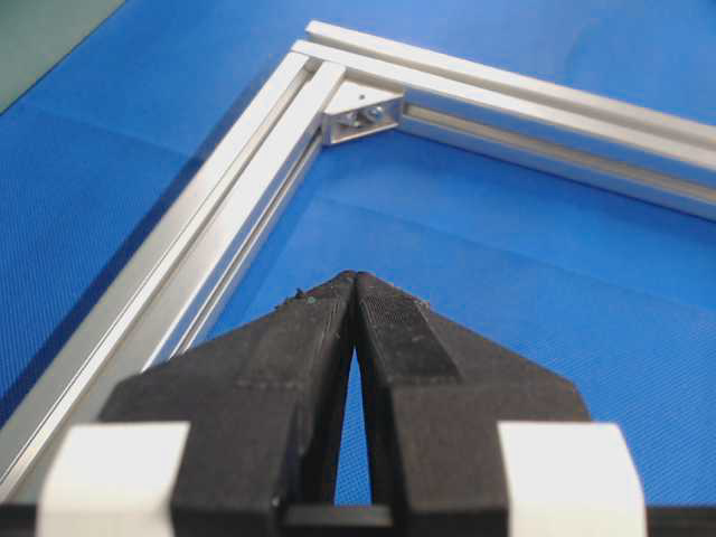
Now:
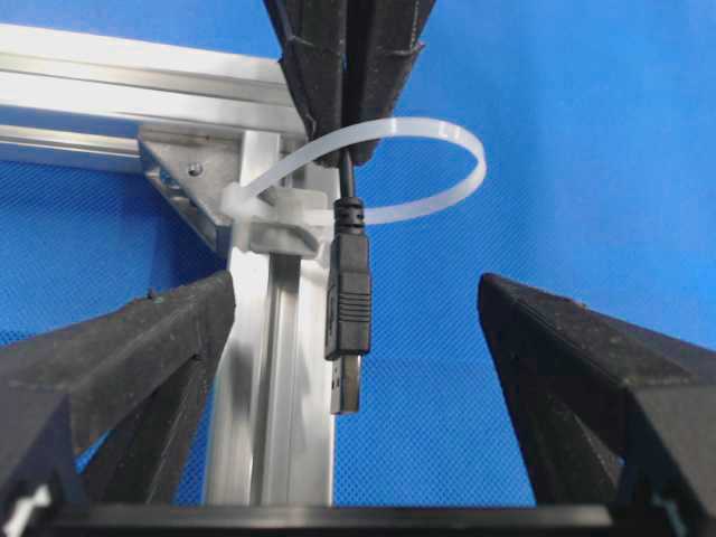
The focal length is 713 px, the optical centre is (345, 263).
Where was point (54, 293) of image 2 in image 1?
[704, 288]
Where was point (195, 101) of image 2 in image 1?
out of view
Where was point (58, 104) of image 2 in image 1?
out of view
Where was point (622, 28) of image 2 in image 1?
out of view
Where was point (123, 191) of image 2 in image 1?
out of view
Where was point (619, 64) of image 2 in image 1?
out of view
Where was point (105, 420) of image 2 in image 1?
on the gripper
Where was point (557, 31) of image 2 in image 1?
out of view
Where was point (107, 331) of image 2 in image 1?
on the gripper
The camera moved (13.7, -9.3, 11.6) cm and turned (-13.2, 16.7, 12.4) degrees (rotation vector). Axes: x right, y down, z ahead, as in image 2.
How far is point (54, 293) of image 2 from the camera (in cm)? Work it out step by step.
In image 1: (704, 288)
Lens distortion: small
Without the rotation = (704, 288) rotated by (13.2, -16.7, -12.4) degrees = (458, 76)
Parallax in x = 458 − 54 = 404 px
Pixels from centre = 458 − 345 = 113 px
Depth = (focal length × move right − pixels from centre × move ahead) ÷ parallax = (713 × 13.7 − 113 × 11.6) ÷ 404 = (9768.1 − 1310.8) ÷ 404 = 8457.3 ÷ 404 = 20.9 cm
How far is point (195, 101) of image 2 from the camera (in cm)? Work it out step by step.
In image 1: out of view, so can't triangulate
Estimated depth ≈ 21.1 cm
